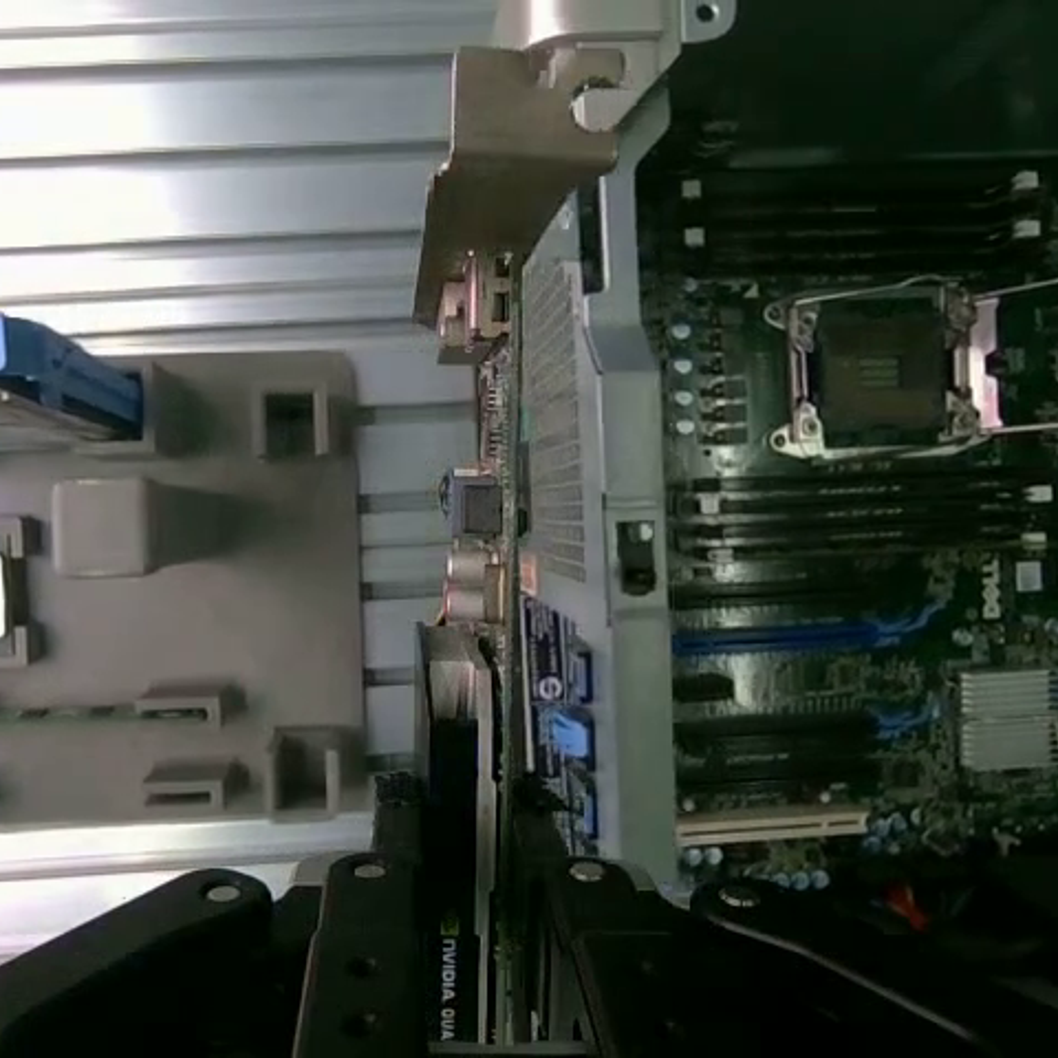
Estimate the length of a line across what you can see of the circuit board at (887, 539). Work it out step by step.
Real size ≈ 30.6 cm
Edge pixels: (885, 173), (889, 859)
Size in pixels = √((889 − 885)² + (859 − 173)²) = 686 px
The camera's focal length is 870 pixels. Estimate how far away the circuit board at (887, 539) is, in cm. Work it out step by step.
Depth = focal length × real size ÷ size in pixels = 870 × 30.6 ÷ 686 = 38.8 cm
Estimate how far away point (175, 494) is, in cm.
30.6
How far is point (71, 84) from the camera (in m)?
0.389
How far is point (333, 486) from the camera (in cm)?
39.5
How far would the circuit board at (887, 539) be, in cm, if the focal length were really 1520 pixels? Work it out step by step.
Depth = focal length × real size ÷ size in pixels = 1520 × 30.6 ÷ 686 = 67.8 cm
